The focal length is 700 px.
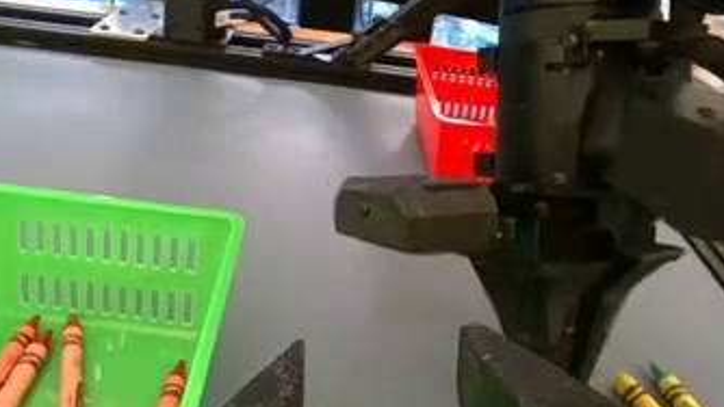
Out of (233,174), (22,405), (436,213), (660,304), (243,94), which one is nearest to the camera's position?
(436,213)

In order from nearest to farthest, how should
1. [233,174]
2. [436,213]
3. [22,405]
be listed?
[436,213], [22,405], [233,174]

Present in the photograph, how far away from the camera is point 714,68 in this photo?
0.241m

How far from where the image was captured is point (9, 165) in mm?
404

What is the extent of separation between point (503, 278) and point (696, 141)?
7.8cm

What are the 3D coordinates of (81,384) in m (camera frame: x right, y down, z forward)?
(-0.106, 0.068, 0.254)

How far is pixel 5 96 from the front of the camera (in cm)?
48.9

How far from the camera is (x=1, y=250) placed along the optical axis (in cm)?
27.7

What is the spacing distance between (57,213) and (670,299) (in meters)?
0.317

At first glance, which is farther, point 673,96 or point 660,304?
point 660,304

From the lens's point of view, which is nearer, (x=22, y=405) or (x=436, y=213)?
(x=436, y=213)

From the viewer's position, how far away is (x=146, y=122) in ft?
1.592

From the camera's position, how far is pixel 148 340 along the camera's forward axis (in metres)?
0.287

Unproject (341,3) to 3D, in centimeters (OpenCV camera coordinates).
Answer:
(-3.0, -26.3, 93.8)

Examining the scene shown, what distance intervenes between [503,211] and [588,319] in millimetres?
64

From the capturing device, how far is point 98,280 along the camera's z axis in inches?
11.20

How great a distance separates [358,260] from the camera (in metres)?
0.376

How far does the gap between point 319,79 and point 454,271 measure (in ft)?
0.913

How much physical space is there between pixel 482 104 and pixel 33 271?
37.7 centimetres

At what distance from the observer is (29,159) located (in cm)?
41.3

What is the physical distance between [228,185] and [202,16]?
0.231 metres

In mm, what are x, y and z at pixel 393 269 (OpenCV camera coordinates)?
(16, 35, 375)
